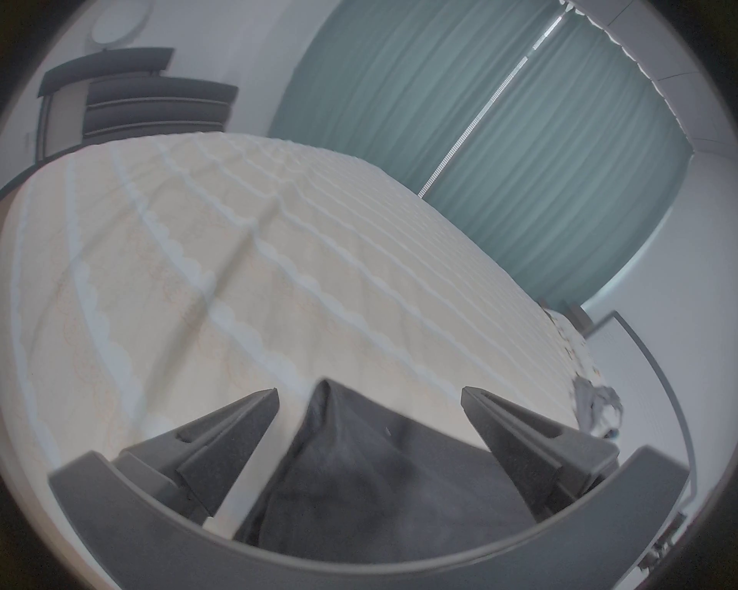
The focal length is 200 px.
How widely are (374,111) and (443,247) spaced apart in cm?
141.6

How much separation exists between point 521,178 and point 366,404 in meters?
1.661

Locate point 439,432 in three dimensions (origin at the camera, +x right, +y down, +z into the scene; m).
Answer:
(0.058, 0.112, 0.138)

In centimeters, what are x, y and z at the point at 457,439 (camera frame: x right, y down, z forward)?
(7.6, 12.3, 13.8)

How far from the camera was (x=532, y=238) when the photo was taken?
1.199m

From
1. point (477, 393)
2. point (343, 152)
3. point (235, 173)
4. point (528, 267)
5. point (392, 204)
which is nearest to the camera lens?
point (477, 393)

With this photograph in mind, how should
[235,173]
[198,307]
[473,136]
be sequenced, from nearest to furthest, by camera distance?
[198,307]
[235,173]
[473,136]

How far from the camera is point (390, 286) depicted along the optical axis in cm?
24.9

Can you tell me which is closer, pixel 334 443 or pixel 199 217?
pixel 334 443

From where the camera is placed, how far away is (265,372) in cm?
11.2

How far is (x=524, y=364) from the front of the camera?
333 mm

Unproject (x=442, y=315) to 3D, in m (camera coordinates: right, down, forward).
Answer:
(0.106, 0.029, 0.272)

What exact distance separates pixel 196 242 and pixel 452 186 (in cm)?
155.4

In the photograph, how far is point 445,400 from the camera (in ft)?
0.560

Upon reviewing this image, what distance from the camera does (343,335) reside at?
0.163 metres

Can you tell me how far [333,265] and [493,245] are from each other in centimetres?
154.5

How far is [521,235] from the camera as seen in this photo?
122.4 centimetres

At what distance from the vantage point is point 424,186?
1.341 meters

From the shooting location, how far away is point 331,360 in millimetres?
142

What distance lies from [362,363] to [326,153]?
772mm

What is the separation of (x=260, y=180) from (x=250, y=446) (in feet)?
1.065

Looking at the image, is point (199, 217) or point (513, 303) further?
point (513, 303)
